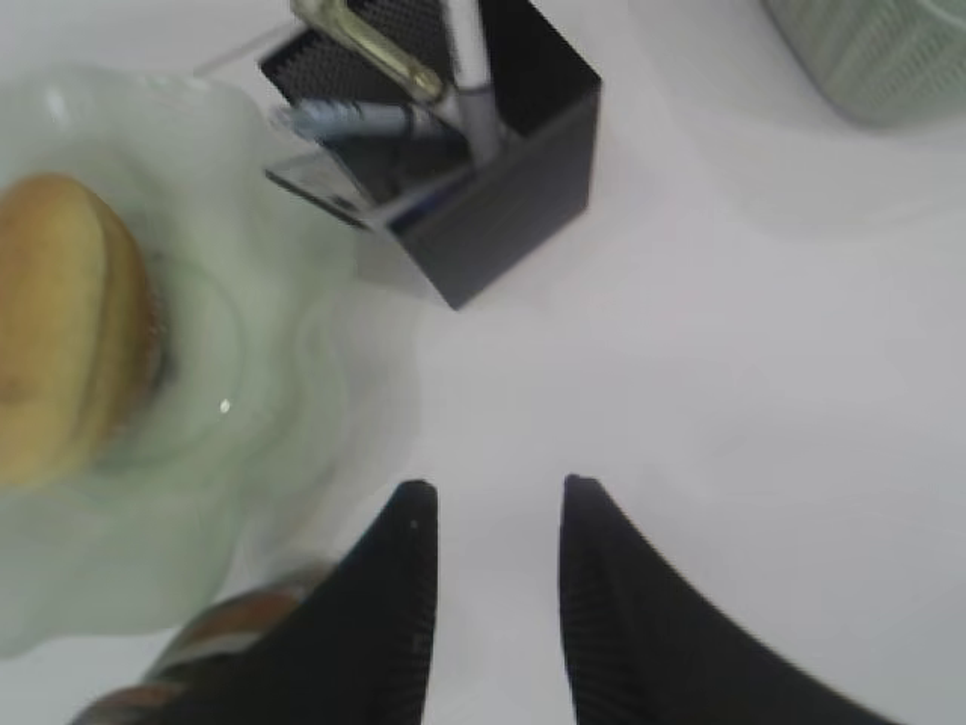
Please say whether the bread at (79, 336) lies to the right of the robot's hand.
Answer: No.
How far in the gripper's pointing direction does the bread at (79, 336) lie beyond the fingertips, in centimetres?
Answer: 14.0 centimetres.
